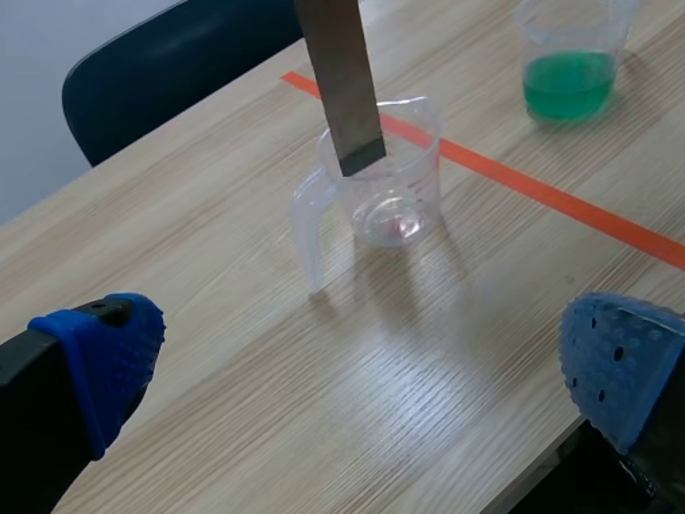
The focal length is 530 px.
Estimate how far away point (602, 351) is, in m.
0.10
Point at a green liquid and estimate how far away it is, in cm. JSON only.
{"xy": [568, 85], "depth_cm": 45.0}
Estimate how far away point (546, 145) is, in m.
0.46
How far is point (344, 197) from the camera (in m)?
0.39
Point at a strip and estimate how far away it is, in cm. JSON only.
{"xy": [676, 254], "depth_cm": 35.7}
